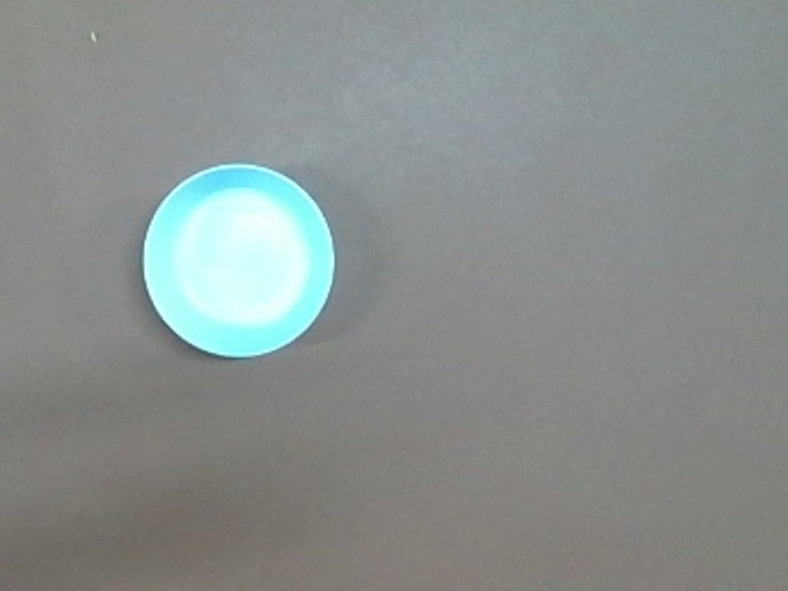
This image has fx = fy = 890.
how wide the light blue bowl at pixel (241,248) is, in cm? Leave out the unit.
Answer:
12
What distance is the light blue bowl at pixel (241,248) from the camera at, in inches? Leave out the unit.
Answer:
23
